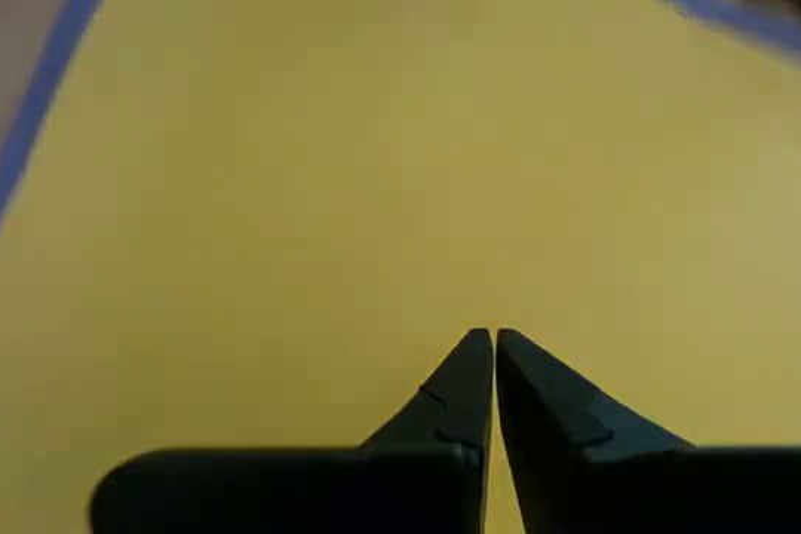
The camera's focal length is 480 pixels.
Horizontally, the yellow sheet near [419, 177] is offset from the gripper to the left.
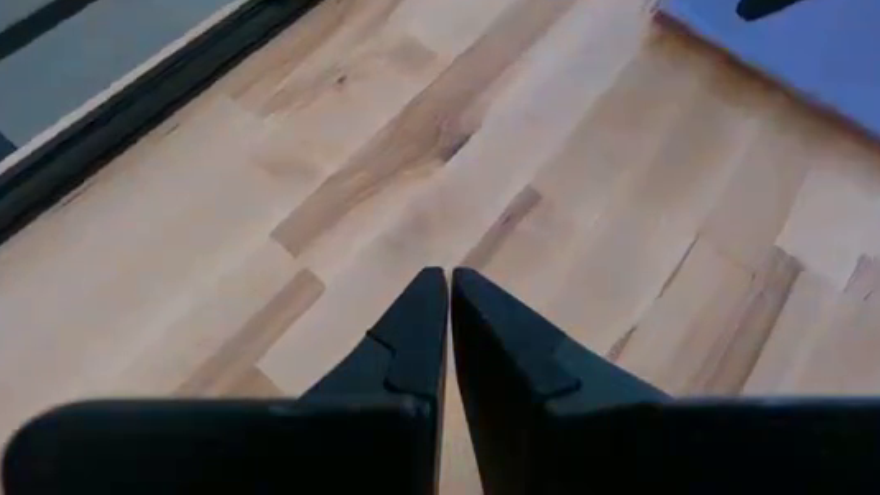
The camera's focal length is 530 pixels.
Horizontally, the paper near [844, 51] is offset from the gripper to the right.
